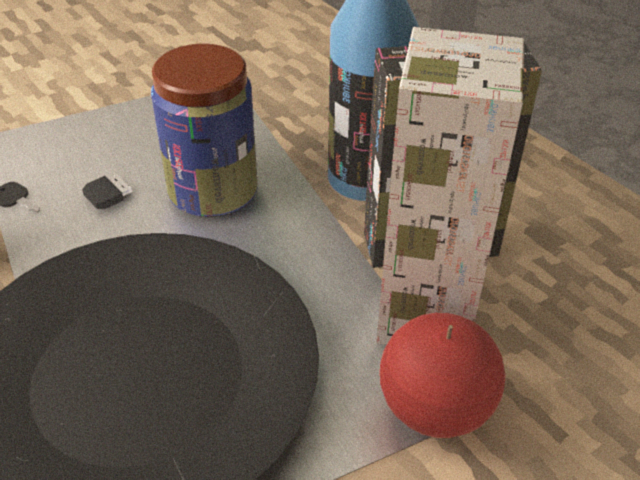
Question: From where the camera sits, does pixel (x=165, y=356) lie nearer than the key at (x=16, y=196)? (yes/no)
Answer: yes

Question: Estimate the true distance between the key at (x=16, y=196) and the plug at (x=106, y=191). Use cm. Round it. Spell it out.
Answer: eight centimetres

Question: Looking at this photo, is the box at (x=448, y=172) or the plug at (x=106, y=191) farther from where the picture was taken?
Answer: the plug

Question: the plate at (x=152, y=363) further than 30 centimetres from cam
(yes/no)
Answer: yes

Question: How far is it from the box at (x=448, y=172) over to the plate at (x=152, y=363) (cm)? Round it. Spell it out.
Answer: twenty-four centimetres

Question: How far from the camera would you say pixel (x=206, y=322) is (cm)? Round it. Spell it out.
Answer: fifty-six centimetres

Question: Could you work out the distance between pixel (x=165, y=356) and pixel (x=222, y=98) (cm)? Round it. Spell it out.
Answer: nineteen centimetres

